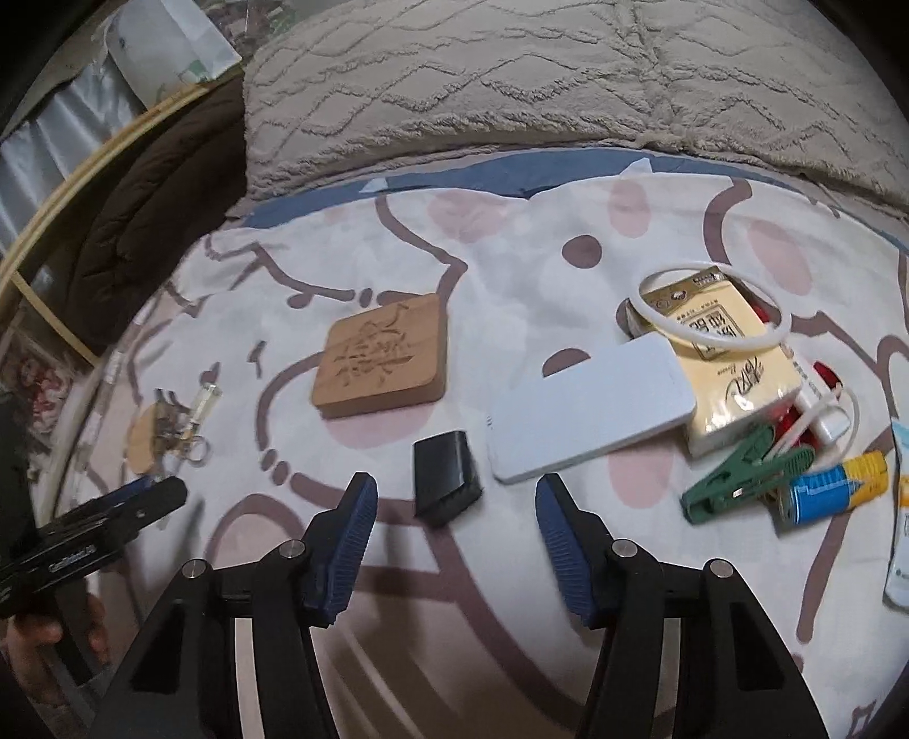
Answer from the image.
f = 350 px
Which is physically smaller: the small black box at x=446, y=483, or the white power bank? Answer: small black box
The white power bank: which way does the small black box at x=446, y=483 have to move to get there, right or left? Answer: right
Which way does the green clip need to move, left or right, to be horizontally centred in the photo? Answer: left
